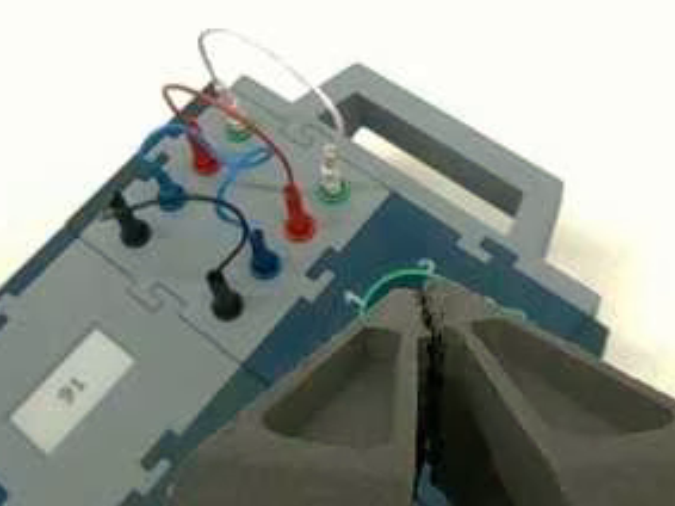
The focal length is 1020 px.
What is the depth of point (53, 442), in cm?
40.6
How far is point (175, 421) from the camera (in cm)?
40.7
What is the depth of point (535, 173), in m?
0.453
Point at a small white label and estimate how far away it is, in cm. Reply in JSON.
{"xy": [91, 368], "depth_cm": 42.3}
